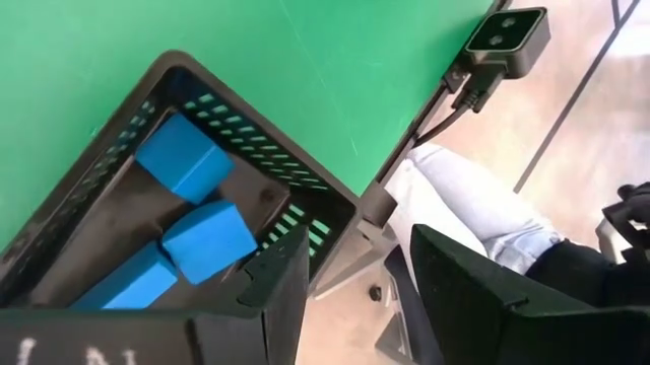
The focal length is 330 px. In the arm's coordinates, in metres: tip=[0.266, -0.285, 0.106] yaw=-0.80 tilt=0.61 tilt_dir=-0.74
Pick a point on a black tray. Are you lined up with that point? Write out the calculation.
Black tray: at (304, 198)
Spot straight below the gripper: (245, 175)
Offset right in the image ≈ 0.026 m
Offset up in the image ≈ -0.014 m
Image right, in the arm's axes = (cos(yaw), sin(yaw)) = (cos(-0.80), sin(-0.80)) = (0.697, -0.717)
Image up, in the arm's axes = (-sin(yaw), cos(yaw)) = (0.717, 0.697)
Move = offset right * image right + offset up * image up = 0.026 * (0.697, -0.717) + (-0.014) * (0.717, 0.697) = (0.008, -0.028) m
Goal = tip + move = (0.266, -0.285) + (0.008, -0.028) = (0.274, -0.313) m
Length of the move = sqrt(0.008^2 + (-0.028)^2) = 0.029 m
Lined up (within 0.02 m)? 0.029 >= 0.02, so no
